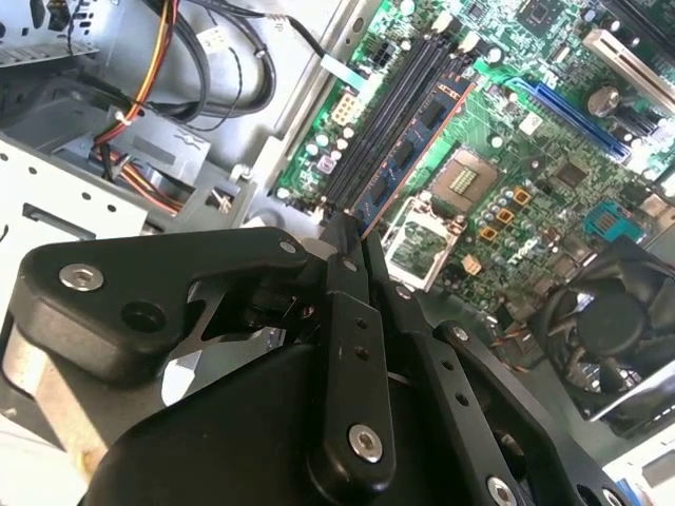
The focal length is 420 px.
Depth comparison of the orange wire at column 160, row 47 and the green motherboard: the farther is the green motherboard.
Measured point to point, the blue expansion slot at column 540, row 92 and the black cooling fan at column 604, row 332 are 16 centimetres apart.
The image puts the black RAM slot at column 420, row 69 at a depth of 27 centimetres.
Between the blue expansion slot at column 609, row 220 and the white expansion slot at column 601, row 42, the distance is 13 centimetres.
